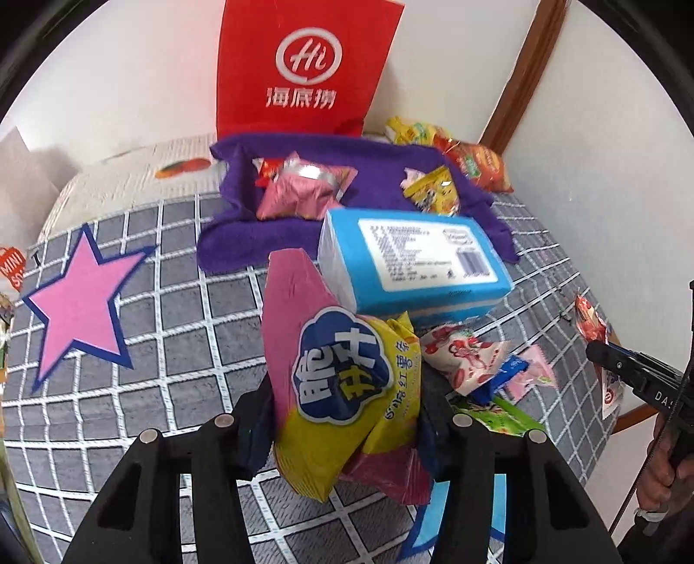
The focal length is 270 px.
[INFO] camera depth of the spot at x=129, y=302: 6.7 inches
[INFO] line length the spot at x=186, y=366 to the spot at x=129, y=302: 3.3 inches
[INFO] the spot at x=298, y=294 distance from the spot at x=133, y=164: 15.9 inches
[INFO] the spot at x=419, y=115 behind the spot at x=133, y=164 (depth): 8.4 inches
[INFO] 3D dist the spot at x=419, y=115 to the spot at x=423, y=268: 20.4 inches
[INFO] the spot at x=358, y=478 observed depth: 3.3 inches
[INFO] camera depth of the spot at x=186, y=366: 6.3 inches
